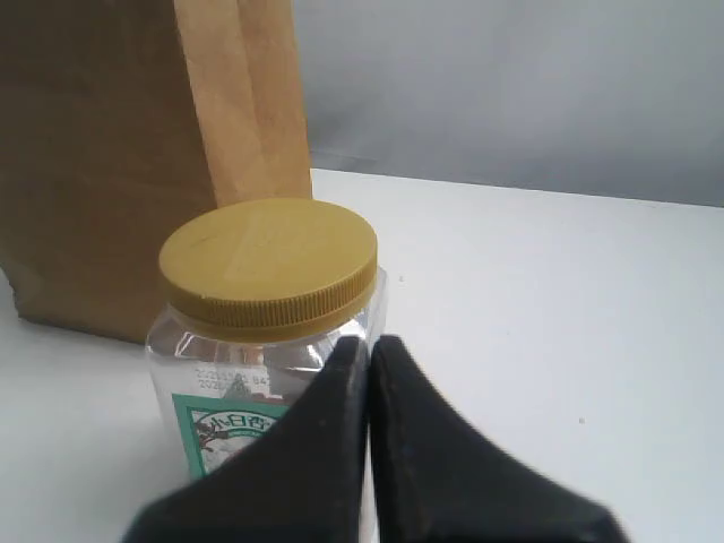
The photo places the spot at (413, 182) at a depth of 70.8 cm.
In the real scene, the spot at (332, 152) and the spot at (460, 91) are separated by 22.6 cm, point to point.
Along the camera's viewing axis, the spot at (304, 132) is 46.0 cm out.
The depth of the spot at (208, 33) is 31.2 cm.
